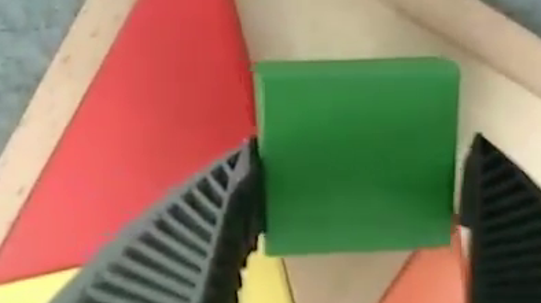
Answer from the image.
What's the depth of the green square at (359,133) in this frame? Answer: 4.6 inches
To grasp the green square at (359,133), what opening width is needed? Answer: 1.4 inches
Camera distance of the red triangle at (166,106)? Answer: 5.2 inches
